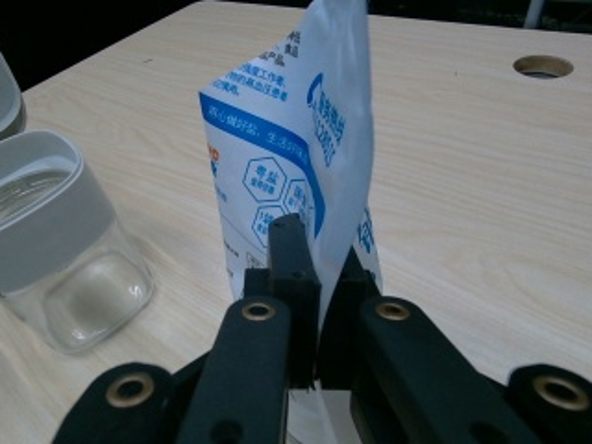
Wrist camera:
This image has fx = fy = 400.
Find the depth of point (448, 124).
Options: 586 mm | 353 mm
353 mm
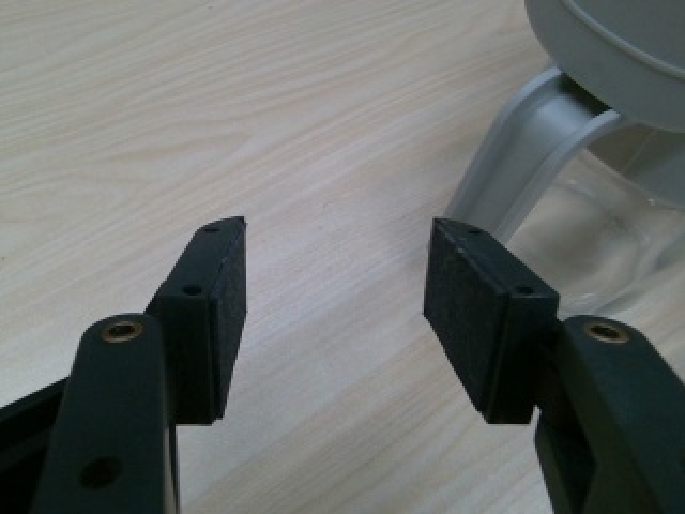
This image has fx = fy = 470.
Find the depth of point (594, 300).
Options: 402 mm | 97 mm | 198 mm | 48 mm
198 mm
